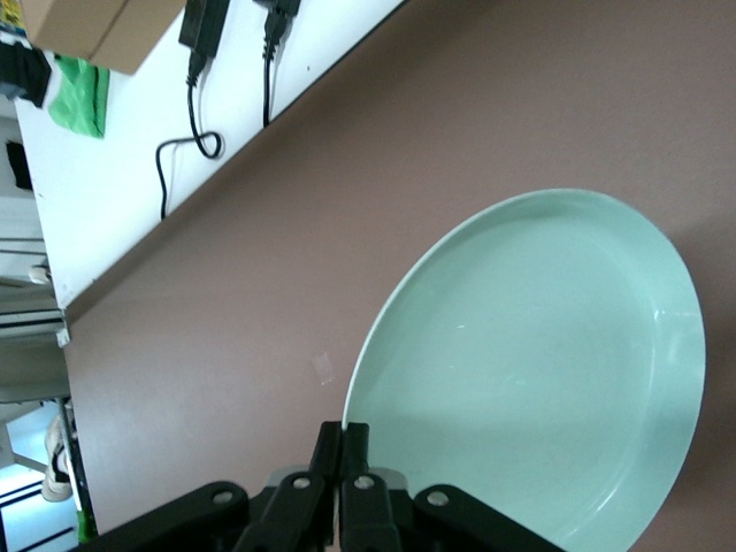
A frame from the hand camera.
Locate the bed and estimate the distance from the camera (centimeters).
not in this picture
Give a pixel on a green plate, and its distance along the optical axis in centimeters.
(529, 368), 19.3 cm
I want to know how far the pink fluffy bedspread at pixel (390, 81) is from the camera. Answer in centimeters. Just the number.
can't see any pink fluffy bedspread
Compared with the point at (216, 269), is the point at (420, 158) closer to the camera? True or false?
true
